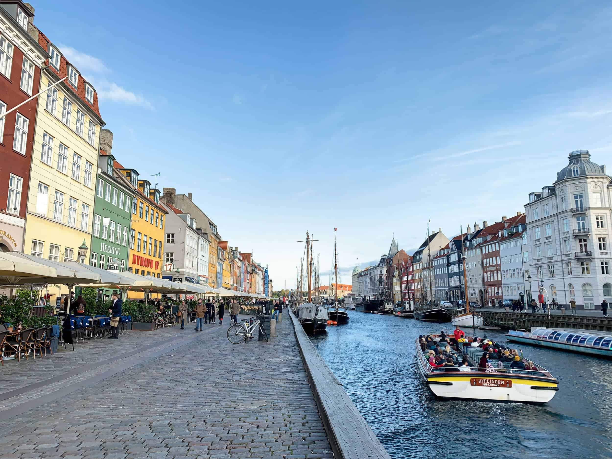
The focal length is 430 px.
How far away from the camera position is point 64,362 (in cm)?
1252

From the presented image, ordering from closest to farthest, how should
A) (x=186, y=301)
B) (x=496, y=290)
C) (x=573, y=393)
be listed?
1. (x=573, y=393)
2. (x=186, y=301)
3. (x=496, y=290)

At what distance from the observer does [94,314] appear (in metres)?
21.2

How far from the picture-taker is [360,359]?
2580 centimetres

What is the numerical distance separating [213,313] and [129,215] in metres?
12.5

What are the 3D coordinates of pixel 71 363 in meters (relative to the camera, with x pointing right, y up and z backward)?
(-6.89, -3.93, -12.49)

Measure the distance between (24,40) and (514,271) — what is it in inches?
2837

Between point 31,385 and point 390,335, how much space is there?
3803 cm

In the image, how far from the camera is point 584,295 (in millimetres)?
52000

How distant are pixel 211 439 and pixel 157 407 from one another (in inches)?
85.2

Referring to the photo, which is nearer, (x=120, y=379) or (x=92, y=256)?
(x=120, y=379)

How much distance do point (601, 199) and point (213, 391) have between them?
60.1 meters

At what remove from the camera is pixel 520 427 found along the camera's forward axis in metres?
12.6

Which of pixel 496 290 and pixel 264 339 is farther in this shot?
pixel 496 290

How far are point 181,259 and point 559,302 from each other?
1966 inches

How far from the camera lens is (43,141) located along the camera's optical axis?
24.8 m

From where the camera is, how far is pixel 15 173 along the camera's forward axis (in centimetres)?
2206

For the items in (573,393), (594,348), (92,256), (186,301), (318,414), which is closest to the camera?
(318,414)

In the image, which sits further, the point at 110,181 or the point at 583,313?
the point at 583,313

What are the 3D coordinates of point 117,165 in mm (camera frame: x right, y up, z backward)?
(-20383, 6940, -46000)

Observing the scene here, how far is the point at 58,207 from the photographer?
87.9 feet

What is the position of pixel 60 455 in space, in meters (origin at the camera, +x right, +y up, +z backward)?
(-3.04, -2.81, -5.28)

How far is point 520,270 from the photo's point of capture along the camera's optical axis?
228 ft
